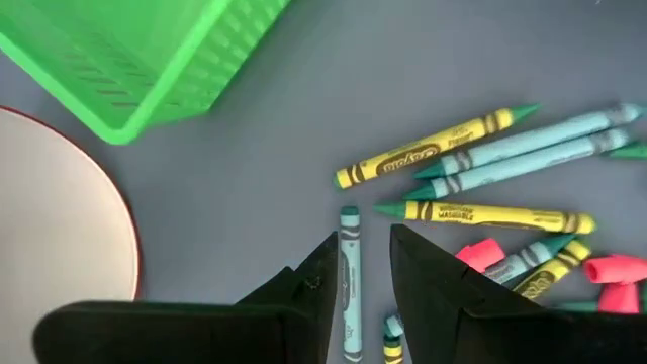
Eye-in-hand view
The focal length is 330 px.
Operator: Estimate how far from the lens the teal crayon seen at <351, 278> is. Measure in inches. No need to be exact. Return JSON.
Robot: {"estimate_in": 6}
Operator: Let me know the depth of the point at <312, 147>. Measure in inches. No need to be exact. Return JSON.
Robot: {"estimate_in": 6}
Operator: how far away is the teal crayon seen at <351, 278> from the point at <257, 61>
Measure in inches. No need to be exact. Return JSON.
Robot: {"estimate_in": 5}
Operator: What is the depth value of the point at <505, 254> in inches? No need to be exact. Return JSON.
Robot: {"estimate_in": 6}
Operator: Estimate how far from the lens the point at <257, 61> is. Measure in inches. No need to be exact. Return JSON.
Robot: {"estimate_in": 6}
Operator: Using depth, how far is the point at <505, 254> from the point at <545, 214> in inches? No need to be exact. Return JSON.
Robot: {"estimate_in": 1}
Operator: How far does the camera sit from the point at <545, 214> in inches? No need to be exact. Return JSON.
Robot: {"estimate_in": 6}
Operator: Range to the point at <396, 129> in inches? No need to be exact. Return JSON.
Robot: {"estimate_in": 6}
